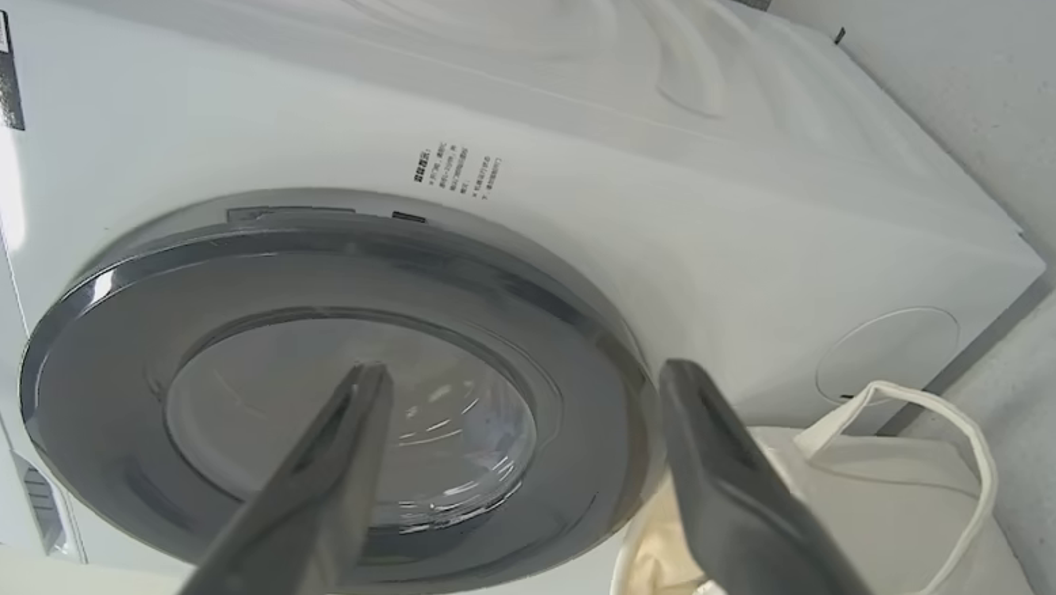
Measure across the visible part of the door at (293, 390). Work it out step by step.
Actual size ≈ 42.9 cm
Opposite edges: (35, 338), (645, 462)
Size in pixels = √((645 - 35)² + (462 - 338)²) = 622 px
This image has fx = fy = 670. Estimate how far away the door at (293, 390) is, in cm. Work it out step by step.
Distance from the camera = focal length × actual size / size in pixels = 670 × 42.9 / 622 = 46.2 cm
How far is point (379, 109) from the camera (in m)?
0.37
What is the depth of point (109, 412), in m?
0.48
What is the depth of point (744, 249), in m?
0.44
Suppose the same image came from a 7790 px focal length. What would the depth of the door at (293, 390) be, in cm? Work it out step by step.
Distance from the camera = focal length × actual size / size in pixels = 7790 × 42.9 / 622 = 537.3 cm
